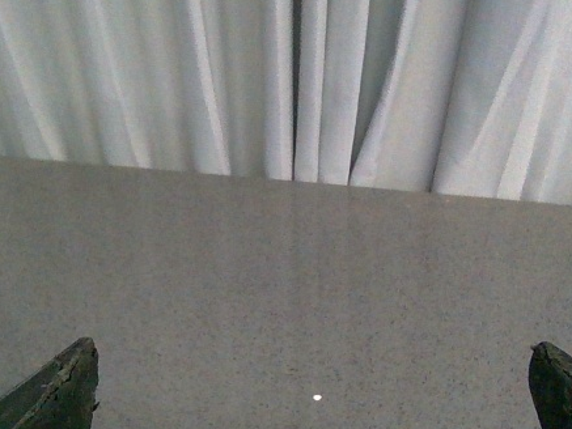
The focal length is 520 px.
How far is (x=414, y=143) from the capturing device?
65.1 centimetres

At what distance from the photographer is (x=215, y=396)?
383 mm

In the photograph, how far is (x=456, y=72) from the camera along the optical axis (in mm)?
585

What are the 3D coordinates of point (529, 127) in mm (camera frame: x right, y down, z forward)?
(266, -95, 580)

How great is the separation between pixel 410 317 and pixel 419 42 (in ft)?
0.987

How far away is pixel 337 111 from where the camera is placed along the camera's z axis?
24.64 inches

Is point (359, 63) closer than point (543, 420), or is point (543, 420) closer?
point (543, 420)

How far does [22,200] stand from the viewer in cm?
67.3

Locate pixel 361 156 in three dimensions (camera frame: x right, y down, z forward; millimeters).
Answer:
(94, -72, 655)

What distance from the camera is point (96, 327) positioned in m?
0.454

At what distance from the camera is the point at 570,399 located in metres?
0.085

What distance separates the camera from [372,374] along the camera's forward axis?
0.401 m

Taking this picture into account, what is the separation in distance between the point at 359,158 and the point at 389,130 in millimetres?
51

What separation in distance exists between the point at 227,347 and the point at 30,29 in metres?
0.537

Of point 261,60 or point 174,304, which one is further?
point 261,60

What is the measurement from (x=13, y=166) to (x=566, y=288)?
0.744m

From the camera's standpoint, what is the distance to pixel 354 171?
67.1 cm

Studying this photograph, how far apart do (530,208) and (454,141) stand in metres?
0.125

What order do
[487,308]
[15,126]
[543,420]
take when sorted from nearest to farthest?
[543,420]
[487,308]
[15,126]

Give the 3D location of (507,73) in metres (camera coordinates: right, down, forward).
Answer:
(0.225, -0.143, 0.541)

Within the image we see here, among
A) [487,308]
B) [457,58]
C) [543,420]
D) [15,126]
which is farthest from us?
[15,126]

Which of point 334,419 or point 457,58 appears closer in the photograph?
point 334,419

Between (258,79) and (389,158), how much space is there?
191 millimetres
